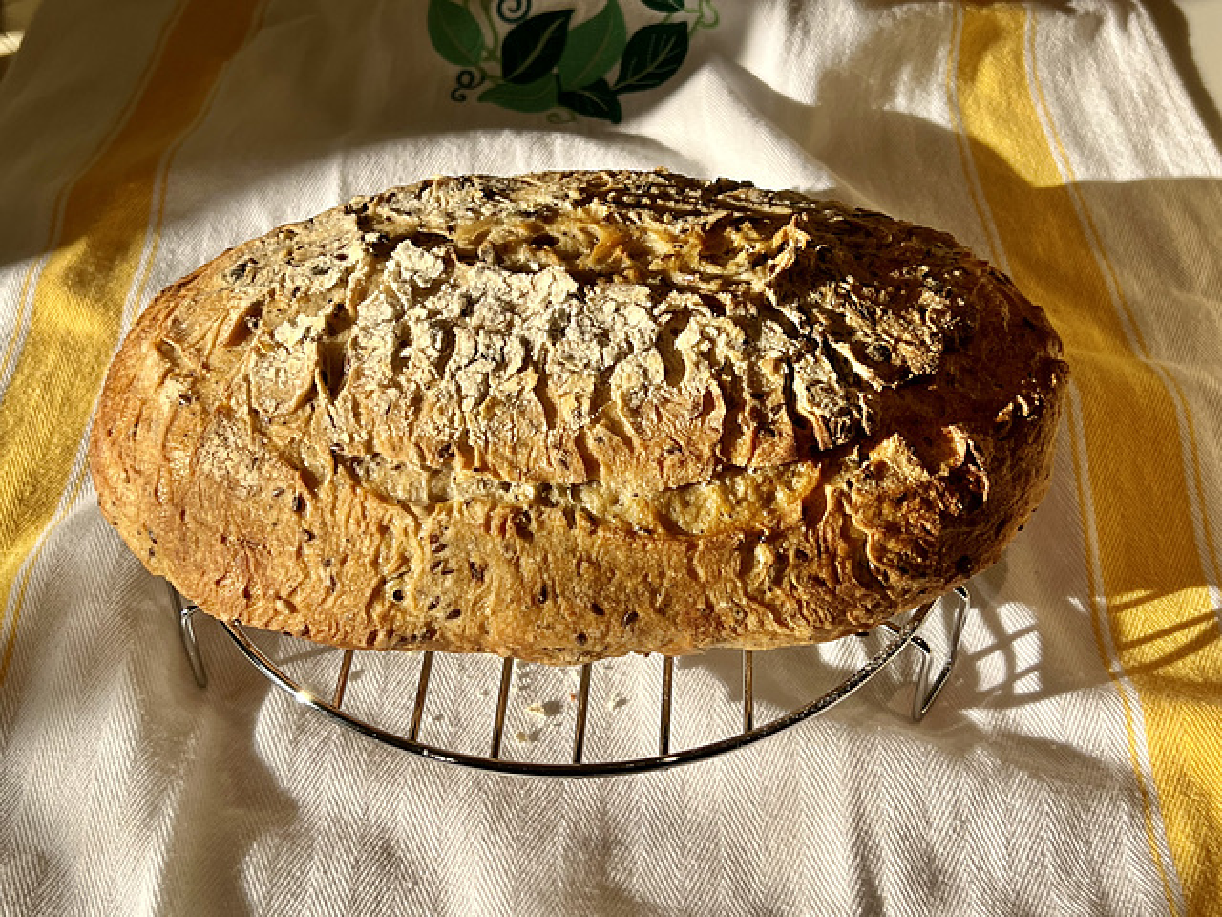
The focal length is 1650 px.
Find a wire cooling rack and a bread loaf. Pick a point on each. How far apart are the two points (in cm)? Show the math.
Wire cooling rack: at (571, 703), depth ≈ 52.1 cm
Bread loaf: at (579, 417), depth ≈ 43.3 cm
Gap across the image ≈ 8.8 cm
Depth gap = 52.1 - 43.3 = 8.8 cm
Distance = √(gap across the image² + depth gap²) = √(8.8² + 8.8²) = 12.4 cm
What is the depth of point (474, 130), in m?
0.663
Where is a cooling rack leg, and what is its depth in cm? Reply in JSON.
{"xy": [927, 658], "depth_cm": 50.3}
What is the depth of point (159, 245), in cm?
61.8
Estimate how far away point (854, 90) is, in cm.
64.9
